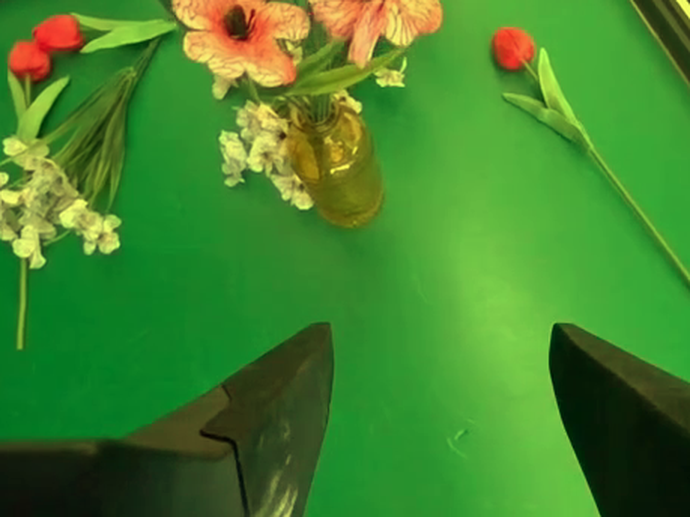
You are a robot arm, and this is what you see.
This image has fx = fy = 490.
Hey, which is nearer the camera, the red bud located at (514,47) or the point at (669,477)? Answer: the point at (669,477)
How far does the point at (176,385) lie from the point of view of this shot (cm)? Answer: ~42 centimetres
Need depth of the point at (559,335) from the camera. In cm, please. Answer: ~10 centimetres
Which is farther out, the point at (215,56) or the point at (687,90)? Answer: the point at (687,90)
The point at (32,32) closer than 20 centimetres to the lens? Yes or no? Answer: no
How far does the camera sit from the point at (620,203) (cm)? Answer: ~39 centimetres
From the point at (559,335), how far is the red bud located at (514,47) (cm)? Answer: ~42 centimetres
